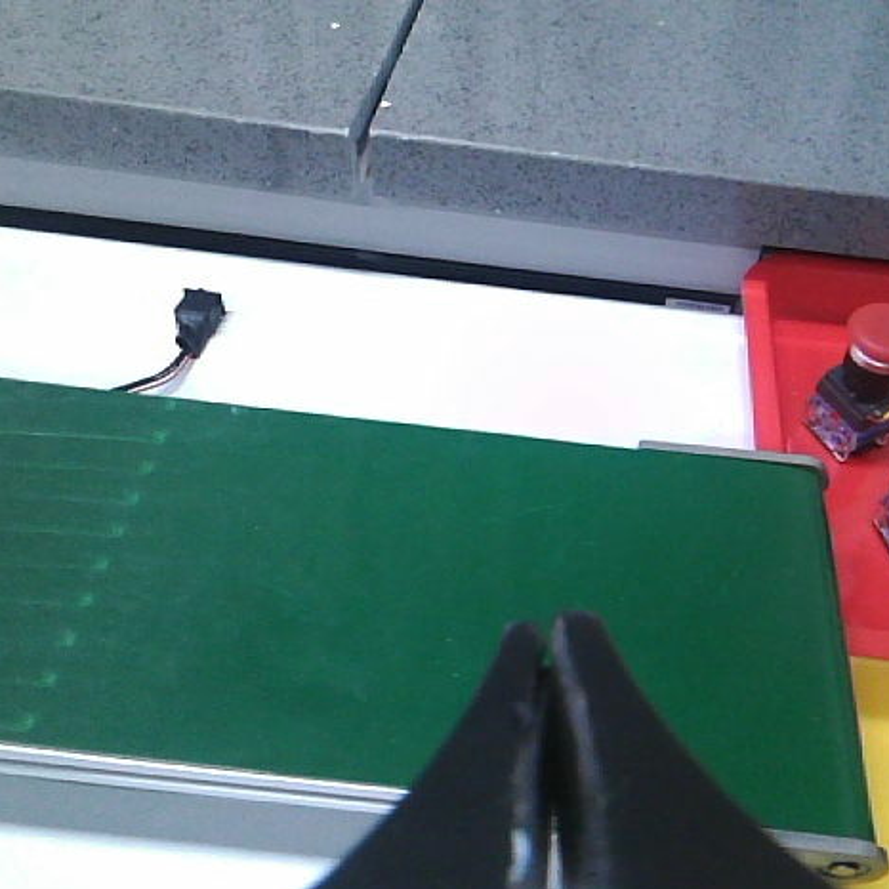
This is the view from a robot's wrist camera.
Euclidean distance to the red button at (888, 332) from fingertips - 14 in
